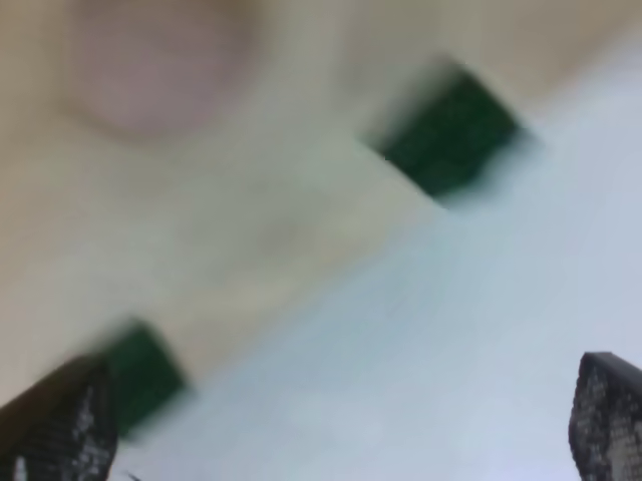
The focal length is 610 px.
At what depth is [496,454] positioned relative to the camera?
237 millimetres

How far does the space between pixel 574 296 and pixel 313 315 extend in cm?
10.0

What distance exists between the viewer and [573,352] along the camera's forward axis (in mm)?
232

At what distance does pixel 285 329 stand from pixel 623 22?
0.171 meters

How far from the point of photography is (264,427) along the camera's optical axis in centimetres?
25.2

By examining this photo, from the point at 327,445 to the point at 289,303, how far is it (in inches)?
2.35

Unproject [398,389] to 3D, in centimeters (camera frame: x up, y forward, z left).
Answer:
(-5.9, 24.3, -3.0)

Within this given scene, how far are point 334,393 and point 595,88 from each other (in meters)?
0.153

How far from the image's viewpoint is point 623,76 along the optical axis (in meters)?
0.226

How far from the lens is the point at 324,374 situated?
24.7 centimetres

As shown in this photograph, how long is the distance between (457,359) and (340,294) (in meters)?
0.052

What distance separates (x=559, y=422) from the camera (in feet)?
0.764

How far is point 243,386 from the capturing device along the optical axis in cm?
25.2

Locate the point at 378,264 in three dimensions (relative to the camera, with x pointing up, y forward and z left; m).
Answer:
(-0.009, 0.241, -0.022)

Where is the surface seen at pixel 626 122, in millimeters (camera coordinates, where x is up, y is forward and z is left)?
(44, 228, -112)

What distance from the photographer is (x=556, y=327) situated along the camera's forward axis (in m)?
0.232

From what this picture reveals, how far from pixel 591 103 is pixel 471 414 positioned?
0.125m

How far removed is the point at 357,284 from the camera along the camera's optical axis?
0.797ft
